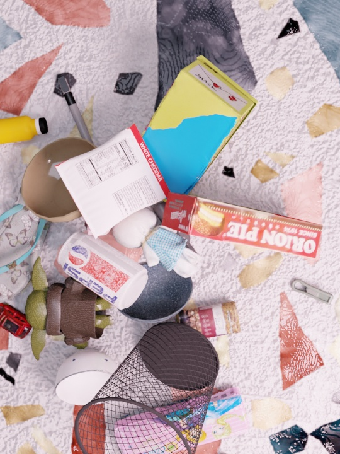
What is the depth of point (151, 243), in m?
0.929
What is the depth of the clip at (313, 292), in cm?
101.4
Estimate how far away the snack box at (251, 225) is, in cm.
92.8
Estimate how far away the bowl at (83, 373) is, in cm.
99.7
